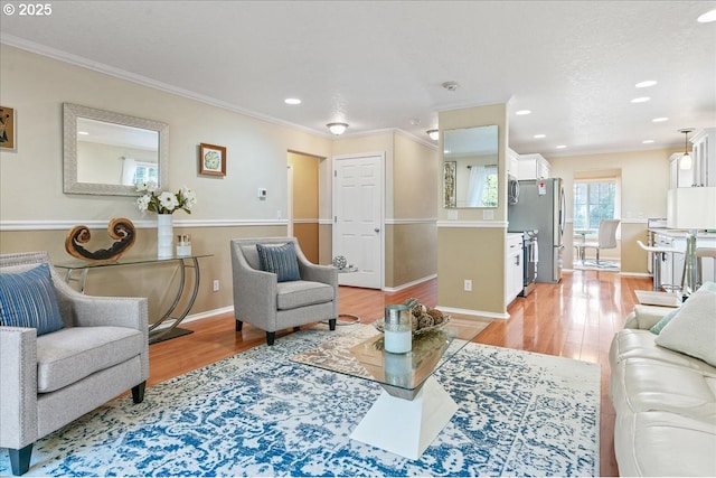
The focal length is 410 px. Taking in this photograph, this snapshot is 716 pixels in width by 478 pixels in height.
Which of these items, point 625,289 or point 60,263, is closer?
point 60,263

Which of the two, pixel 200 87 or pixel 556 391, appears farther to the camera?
pixel 200 87

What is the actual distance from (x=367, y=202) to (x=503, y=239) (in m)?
2.23

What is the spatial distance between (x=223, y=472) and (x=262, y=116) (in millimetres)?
4029

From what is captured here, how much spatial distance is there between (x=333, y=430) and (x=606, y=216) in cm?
1039

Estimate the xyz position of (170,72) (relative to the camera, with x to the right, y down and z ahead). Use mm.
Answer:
(-1589, -1413, 3465)

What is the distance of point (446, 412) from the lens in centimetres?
211

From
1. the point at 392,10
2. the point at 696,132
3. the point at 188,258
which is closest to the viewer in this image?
the point at 392,10

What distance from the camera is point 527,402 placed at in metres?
2.30

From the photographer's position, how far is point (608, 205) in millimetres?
10102

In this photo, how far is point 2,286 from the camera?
6.45 feet

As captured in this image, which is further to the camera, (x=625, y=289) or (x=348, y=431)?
(x=625, y=289)

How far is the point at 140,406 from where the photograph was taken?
7.44ft

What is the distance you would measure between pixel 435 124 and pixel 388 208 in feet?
4.25

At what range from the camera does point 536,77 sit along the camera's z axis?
3.58 meters

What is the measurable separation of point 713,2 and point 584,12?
684 millimetres

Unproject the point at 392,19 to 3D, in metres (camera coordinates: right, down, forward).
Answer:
(0.21, -1.36, 2.54)

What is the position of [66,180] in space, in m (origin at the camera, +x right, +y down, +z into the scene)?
(-2.25, -0.45, 3.16)

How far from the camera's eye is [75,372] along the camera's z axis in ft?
6.10

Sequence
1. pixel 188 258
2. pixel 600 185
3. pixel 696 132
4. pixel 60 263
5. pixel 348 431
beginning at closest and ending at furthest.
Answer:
pixel 348 431, pixel 60 263, pixel 188 258, pixel 696 132, pixel 600 185

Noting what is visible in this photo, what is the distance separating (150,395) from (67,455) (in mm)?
604

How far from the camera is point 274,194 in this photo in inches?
200

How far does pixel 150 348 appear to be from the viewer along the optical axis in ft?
10.8
